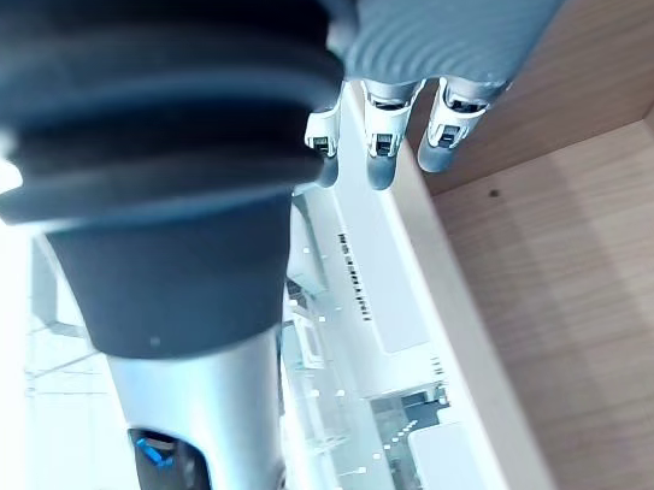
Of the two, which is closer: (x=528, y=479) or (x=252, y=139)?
(x=252, y=139)

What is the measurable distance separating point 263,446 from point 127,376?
4.1 centimetres

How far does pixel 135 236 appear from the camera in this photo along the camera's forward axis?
6.1 cm

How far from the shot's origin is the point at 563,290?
38.0 centimetres

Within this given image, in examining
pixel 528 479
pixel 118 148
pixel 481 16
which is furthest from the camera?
pixel 528 479

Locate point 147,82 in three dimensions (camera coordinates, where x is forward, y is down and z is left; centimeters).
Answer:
(4.9, -2.1, 2.4)

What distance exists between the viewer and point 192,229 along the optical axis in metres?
0.061

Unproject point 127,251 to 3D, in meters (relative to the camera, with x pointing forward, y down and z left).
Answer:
(0.063, 0.001, 0.035)

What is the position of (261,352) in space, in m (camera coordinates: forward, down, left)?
(0.075, 0.023, 0.014)

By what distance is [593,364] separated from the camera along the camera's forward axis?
13.76 inches

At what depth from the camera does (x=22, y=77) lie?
48 mm

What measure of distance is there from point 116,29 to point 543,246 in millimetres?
442

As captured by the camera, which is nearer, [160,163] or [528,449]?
[160,163]

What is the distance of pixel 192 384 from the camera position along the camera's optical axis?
0.232 ft

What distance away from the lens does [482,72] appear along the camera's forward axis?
0.091 meters

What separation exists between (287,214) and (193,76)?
2.8 centimetres

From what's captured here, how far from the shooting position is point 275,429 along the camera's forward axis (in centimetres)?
9.5

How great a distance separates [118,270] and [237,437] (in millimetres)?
48

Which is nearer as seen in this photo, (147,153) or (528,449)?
(147,153)

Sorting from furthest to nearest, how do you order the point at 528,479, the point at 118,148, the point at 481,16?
the point at 528,479 → the point at 481,16 → the point at 118,148

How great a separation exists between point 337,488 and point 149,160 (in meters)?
0.211

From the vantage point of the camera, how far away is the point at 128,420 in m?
0.080
